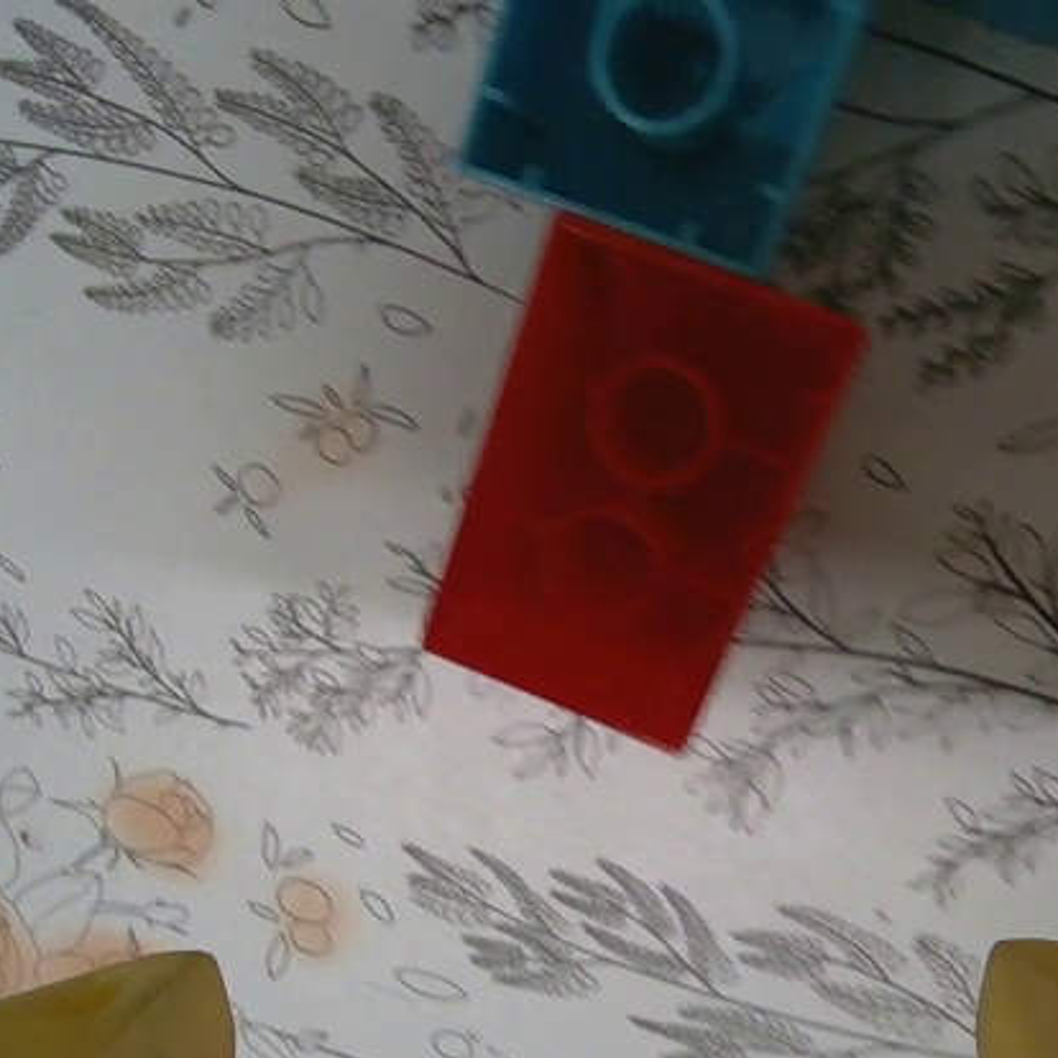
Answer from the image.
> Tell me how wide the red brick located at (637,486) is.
31 millimeters
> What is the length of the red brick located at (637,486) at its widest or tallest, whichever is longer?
47 millimeters
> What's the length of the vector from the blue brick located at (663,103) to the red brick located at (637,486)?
37 millimeters
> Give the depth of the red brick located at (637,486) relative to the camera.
102 millimeters
